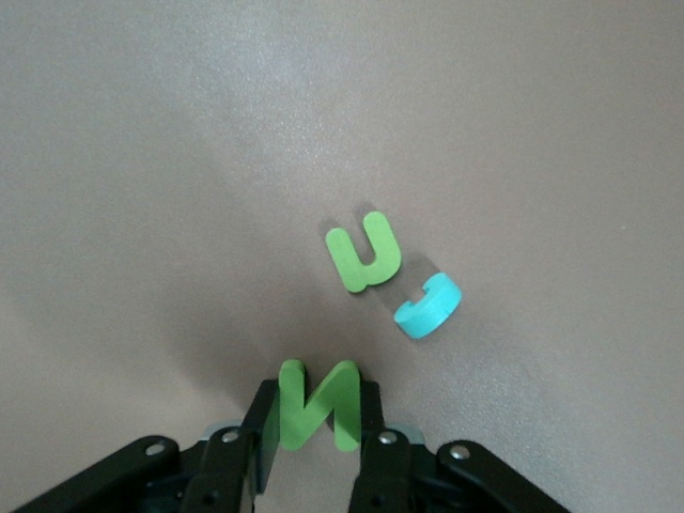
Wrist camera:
Input: the depth at the spot at <508, 82>?
A. 5.9 centimetres
B. 15.0 centimetres
C. 9.4 centimetres
Output: B.
Input: Range to the spot at <320, 388>?
A. 7.4 centimetres
B. 30.1 centimetres
C. 60.5 centimetres
D. 15.0 centimetres
Output: D.
Input: Find the depth of the spot at <514, 222>.
A. 15.4 centimetres
B. 33.7 centimetres
C. 73.8 centimetres
Output: A.
